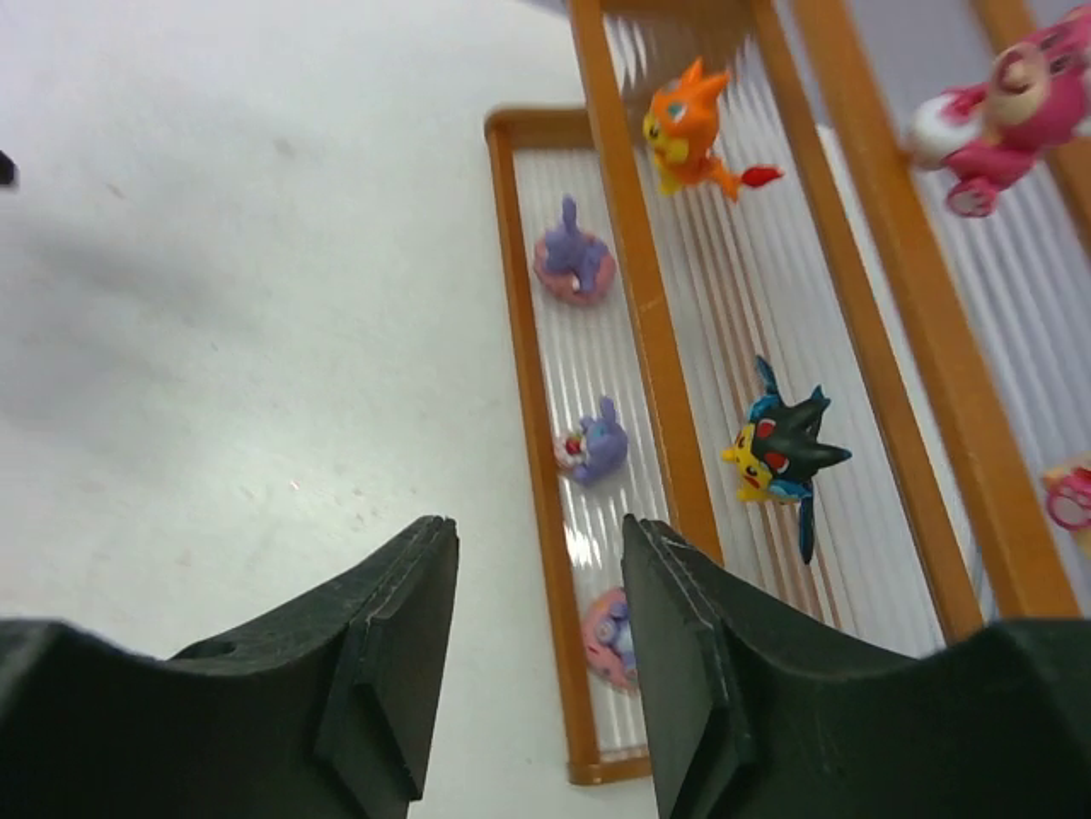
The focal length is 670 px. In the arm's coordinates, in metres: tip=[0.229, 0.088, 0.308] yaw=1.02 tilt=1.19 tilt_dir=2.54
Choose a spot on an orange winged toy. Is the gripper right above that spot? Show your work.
Orange winged toy: at (684, 115)
Going straight down, the gripper lands at: (467, 580)
Offset right in the picture ≈ 0.092 m
Offset up in the picture ≈ 0.219 m
Picture right, in the arm's axes = (cos(yaw), sin(yaw)) = (cos(1.02), sin(1.02)) = (0.523, 0.852)
Picture up, in the arm's axes = (-sin(yaw), cos(yaw)) = (-0.852, 0.523)
Move = offset right × picture right + offset up × picture up = 0.092 × (0.523, 0.852) + 0.219 × (-0.852, 0.523) = (-0.138, 0.193) m
New position = tip + move = (0.229, 0.088) + (-0.138, 0.193) = (0.091, 0.281) m
Distance to move = √((-0.138)² + 0.193²) = 0.237 m
Lined up (within 0.02 m)? 0.237 ≥ 0.02, so no
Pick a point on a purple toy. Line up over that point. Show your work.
Purple toy: at (588, 453)
Going straight down, the gripper lands at: (467, 580)
Offset right in the picture ≈ 0.072 m
Offset up in the picture ≈ 0.078 m
Picture right, in the arm's axes = (cos(yaw), sin(yaw)) = (cos(1.02), sin(1.02)) = (0.523, 0.852)
Picture up, in the arm's axes = (-sin(yaw), cos(yaw)) = (-0.852, 0.523)
Move = offset right × picture right + offset up × picture up = 0.072 × (0.523, 0.852) + 0.078 × (-0.852, 0.523) = (-0.029, 0.102) m
New position = tip + move = (0.229, 0.088) + (-0.029, 0.102) = (0.200, 0.190) m
Distance to move = √((-0.029)² + 0.102²) = 0.106 m
Lined up to begin with (within 0.02 m)? 0.106 ≥ 0.02, so no
